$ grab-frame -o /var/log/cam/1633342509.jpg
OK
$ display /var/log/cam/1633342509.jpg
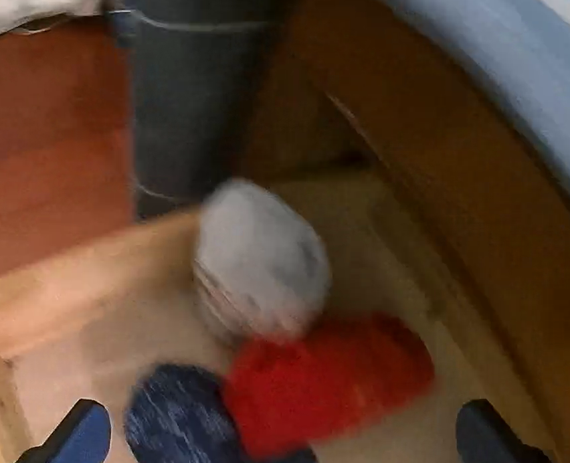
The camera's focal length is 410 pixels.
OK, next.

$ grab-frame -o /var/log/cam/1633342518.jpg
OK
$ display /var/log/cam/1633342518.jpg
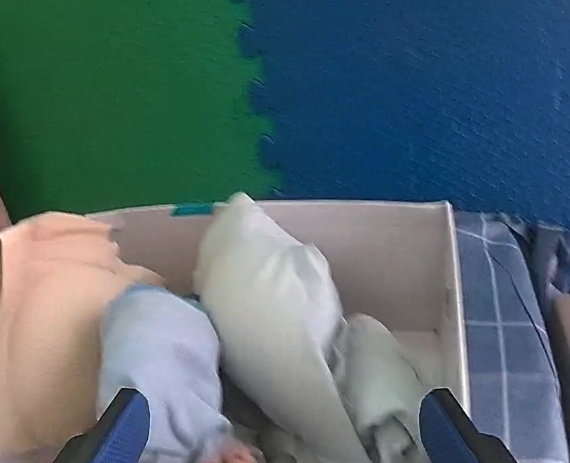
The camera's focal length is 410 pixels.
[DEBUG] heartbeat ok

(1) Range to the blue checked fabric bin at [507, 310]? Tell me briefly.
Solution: I'd estimate 12.1 inches.
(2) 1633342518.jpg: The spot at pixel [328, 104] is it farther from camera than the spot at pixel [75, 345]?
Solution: Yes
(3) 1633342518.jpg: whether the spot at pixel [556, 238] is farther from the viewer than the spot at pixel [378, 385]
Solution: Yes
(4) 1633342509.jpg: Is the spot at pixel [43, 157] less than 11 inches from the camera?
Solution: No
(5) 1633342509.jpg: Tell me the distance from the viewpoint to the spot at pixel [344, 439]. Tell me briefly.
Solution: Looks like 9.0 inches.
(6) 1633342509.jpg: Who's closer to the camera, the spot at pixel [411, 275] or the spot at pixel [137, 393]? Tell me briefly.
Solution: It's the spot at pixel [137, 393].
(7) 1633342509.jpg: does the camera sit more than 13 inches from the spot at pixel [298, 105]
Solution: No
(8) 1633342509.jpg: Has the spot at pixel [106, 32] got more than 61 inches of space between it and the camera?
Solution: No
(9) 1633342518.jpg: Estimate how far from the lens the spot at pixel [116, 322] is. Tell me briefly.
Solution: It's 6.8 inches away.
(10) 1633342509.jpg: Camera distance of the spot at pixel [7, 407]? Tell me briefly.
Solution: It's about 6.1 inches away.
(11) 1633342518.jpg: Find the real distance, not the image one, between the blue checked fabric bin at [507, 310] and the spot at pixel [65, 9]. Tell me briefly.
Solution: About 25.9 inches.
